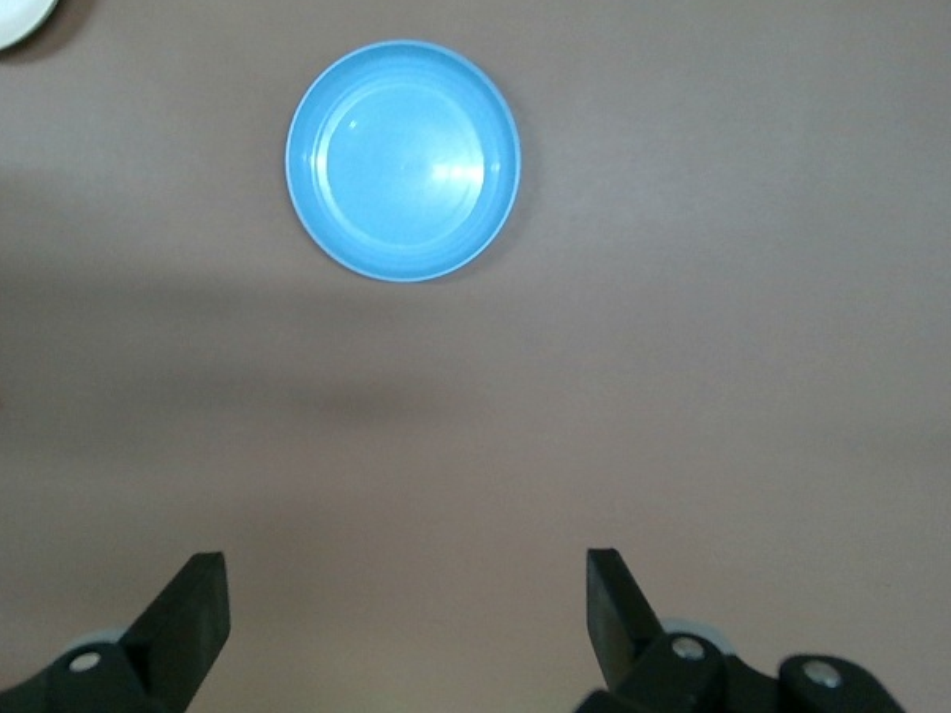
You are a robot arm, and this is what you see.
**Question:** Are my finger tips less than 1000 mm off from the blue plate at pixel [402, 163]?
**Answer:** Yes.

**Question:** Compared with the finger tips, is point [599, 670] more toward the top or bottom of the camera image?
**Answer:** Bottom.

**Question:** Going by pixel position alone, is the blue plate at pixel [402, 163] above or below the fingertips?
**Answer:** Above.

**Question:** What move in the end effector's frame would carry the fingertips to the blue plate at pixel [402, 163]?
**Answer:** Left 26 mm; up 166 mm; forward 390 mm.

